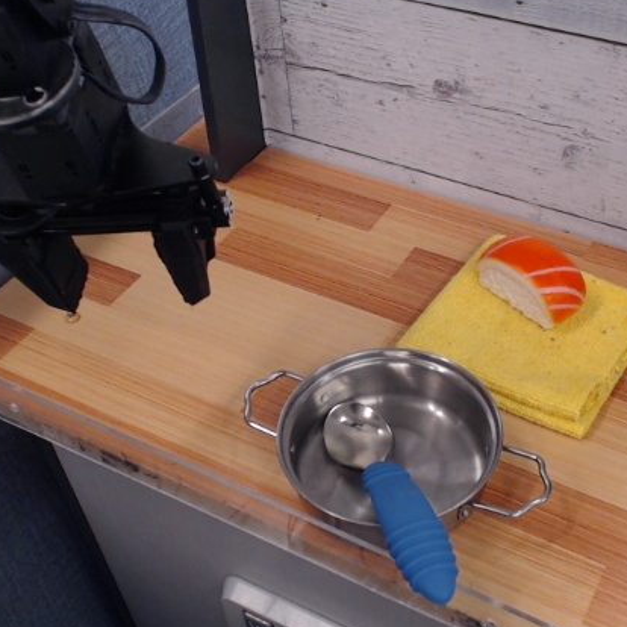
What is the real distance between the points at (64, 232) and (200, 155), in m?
0.07
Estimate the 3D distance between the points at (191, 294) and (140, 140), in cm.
6.5
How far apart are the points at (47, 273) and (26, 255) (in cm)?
1.5
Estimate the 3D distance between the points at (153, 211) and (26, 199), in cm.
4.3
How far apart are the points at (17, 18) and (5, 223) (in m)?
0.09
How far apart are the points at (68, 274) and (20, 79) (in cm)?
11.3
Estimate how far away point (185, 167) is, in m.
0.32
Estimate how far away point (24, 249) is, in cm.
34.0
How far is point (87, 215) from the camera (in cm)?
33.8
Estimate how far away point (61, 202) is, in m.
0.32
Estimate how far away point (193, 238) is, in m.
0.33
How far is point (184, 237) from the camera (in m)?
0.33
